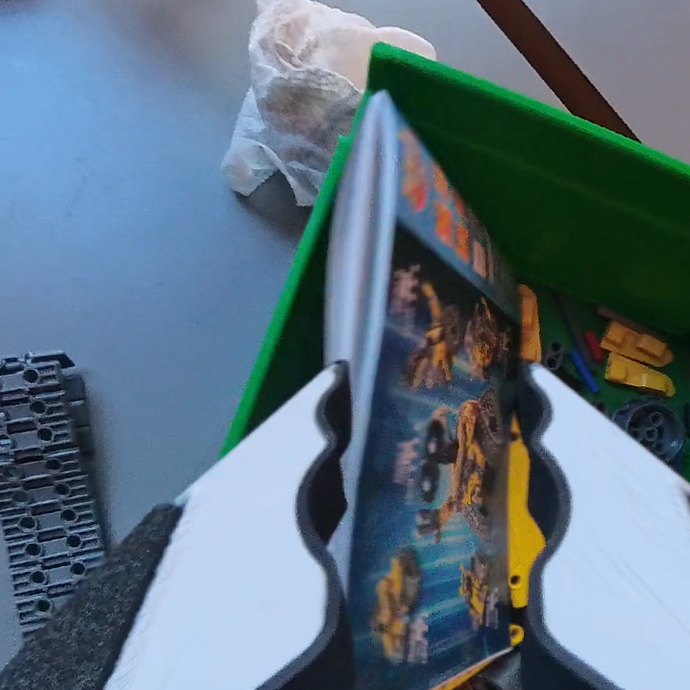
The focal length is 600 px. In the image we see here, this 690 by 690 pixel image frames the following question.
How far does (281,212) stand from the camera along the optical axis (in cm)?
31.0

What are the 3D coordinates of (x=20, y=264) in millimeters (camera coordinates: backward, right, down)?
(-305, -142, -31)

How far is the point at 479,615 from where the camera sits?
0.203 meters

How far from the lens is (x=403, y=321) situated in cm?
17.2

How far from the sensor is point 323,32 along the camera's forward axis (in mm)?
291

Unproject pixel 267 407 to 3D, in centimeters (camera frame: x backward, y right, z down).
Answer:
(-19.9, -2.4, 2.2)

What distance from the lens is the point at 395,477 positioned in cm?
16.0

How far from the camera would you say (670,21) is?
0.332 metres

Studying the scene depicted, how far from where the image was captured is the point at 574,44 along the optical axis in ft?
1.080

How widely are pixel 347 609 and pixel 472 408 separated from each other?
0.090 metres

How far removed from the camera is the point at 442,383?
0.187 meters

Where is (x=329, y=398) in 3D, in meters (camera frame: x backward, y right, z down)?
(-0.123, -0.002, 0.012)

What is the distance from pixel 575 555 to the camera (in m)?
0.076
